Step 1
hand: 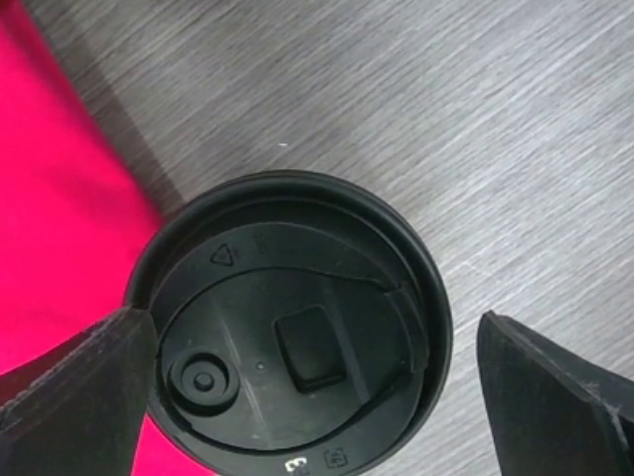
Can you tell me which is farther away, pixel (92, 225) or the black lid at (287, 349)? When pixel (92, 225) and the black lid at (287, 349) are compared by camera distance, the farther is pixel (92, 225).
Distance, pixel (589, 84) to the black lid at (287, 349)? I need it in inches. The Euclidean distance from pixel (589, 84) to the black lid at (287, 349) measures 6.7 in.
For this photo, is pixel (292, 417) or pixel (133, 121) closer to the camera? Depth-wise, of pixel (292, 417) and pixel (133, 121), the nearer is pixel (292, 417).
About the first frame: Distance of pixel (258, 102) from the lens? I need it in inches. In camera coordinates, pixel (258, 102) has a depth of 9.7 in.
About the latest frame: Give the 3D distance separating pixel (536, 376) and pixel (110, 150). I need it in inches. The 3D distance between pixel (536, 376) and pixel (110, 150) comes to 7.1 in.
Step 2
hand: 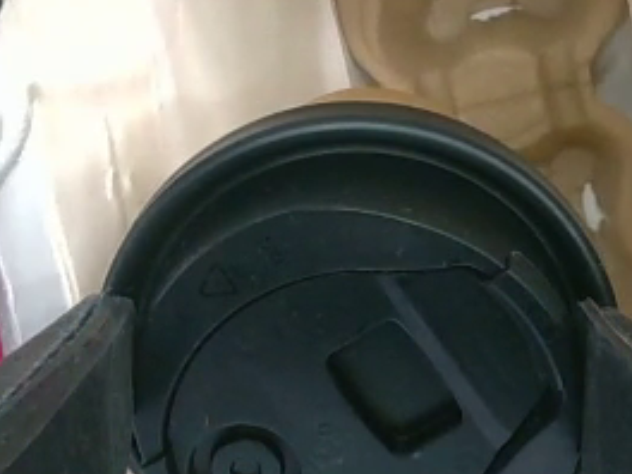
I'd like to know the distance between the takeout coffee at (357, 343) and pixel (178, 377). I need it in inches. The segment joining the takeout coffee at (357, 343) and pixel (178, 377) has a length of 1.1 in.
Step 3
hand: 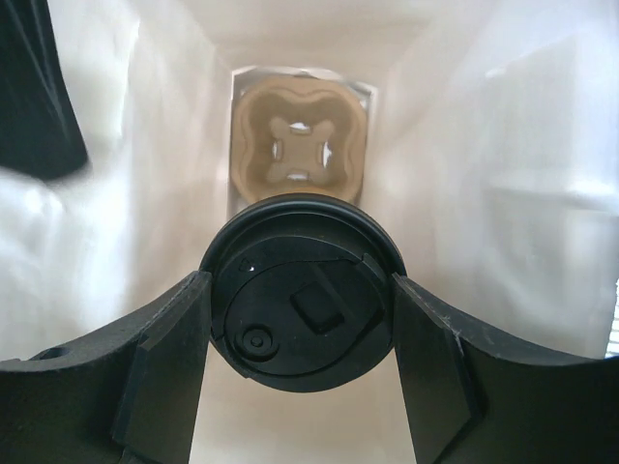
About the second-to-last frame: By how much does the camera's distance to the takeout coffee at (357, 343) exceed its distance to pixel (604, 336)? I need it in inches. From the camera, the takeout coffee at (357, 343) is more distant than pixel (604, 336) by 0.8 in.
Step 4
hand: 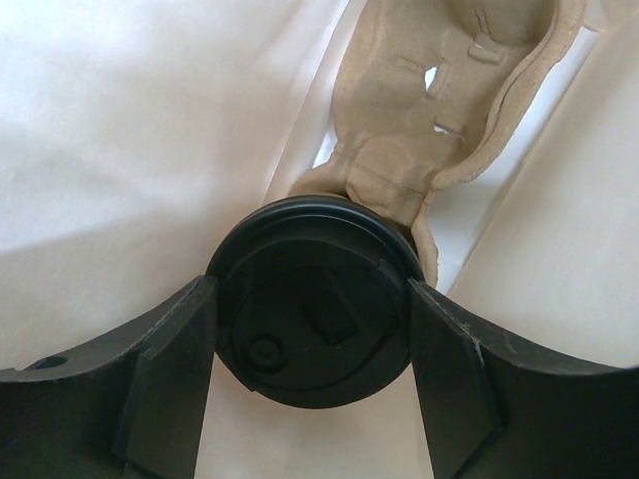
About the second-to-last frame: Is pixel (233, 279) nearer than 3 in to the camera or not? no
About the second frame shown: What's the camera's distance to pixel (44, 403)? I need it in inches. Measured from the camera, pixel (44, 403) is 4.0 in away.
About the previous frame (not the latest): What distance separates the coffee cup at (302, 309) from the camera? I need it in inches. The coffee cup at (302, 309) appears at a camera distance of 5.7 in.
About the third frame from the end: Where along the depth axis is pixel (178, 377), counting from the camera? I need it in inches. The camera sees pixel (178, 377) at a depth of 5.8 in.
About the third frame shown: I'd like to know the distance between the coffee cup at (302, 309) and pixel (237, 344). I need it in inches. The coffee cup at (302, 309) and pixel (237, 344) sit about 1.2 in from each other.
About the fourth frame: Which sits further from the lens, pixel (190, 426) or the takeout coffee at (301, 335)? Of the takeout coffee at (301, 335) and pixel (190, 426), the camera is farther from the takeout coffee at (301, 335).
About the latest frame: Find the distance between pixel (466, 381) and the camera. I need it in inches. The depth at pixel (466, 381) is 3.7 in.
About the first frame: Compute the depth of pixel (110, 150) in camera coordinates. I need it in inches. Along the camera's viewing axis, pixel (110, 150) is 9.2 in out.
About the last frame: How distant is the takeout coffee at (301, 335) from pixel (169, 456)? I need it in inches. Going straight from pixel (169, 456) to the takeout coffee at (301, 335) covers 2.2 in.
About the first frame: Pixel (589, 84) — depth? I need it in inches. The distance from the camera to pixel (589, 84) comes out to 9.5 in.
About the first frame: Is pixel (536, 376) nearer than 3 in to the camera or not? no
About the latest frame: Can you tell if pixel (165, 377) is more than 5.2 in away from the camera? no
